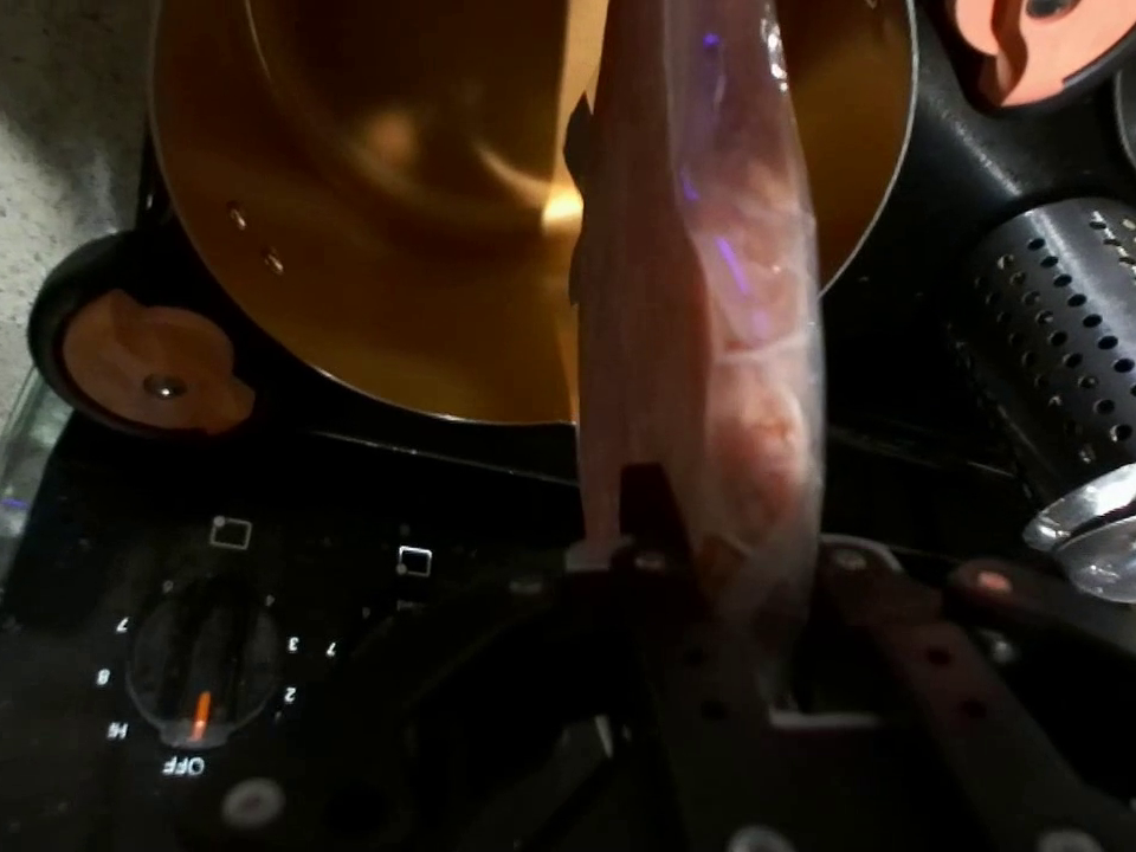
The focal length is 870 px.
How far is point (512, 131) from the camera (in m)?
0.401
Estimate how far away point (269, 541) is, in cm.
33.5
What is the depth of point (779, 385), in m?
0.125
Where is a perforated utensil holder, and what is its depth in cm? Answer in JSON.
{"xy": [1124, 343], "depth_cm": 39.5}
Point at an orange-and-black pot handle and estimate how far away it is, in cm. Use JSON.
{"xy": [147, 362], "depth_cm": 27.4}
